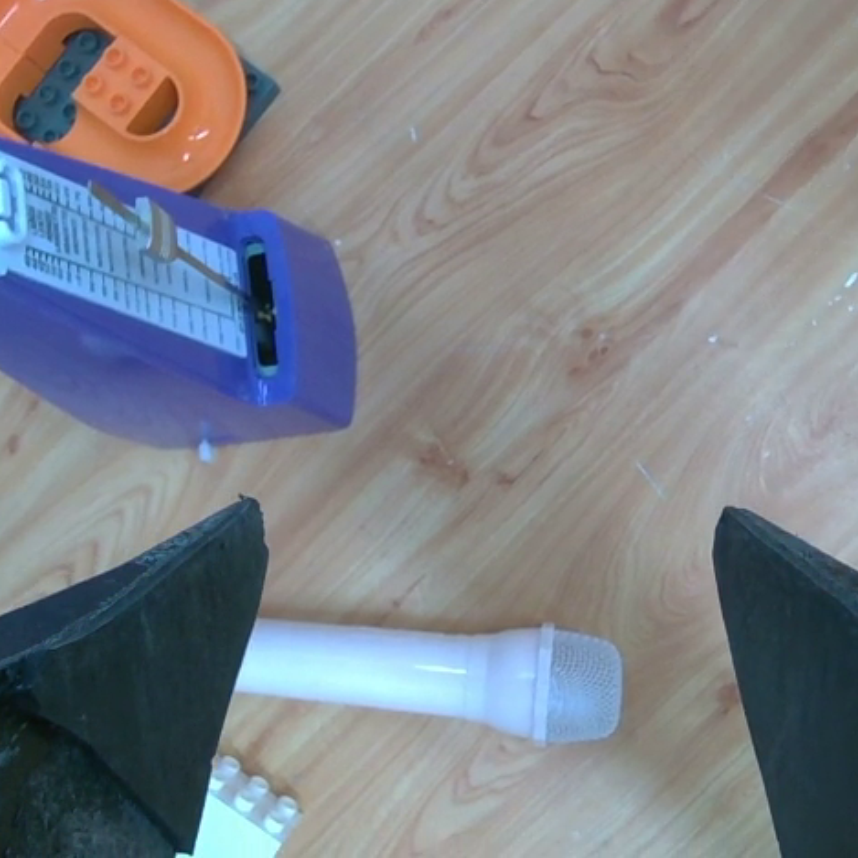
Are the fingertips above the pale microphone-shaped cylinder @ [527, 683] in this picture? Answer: yes
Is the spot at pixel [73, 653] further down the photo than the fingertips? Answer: yes
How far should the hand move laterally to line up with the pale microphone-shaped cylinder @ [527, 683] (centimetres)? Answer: 1.4 right
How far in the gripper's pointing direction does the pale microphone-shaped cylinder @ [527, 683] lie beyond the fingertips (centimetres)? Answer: 3.8
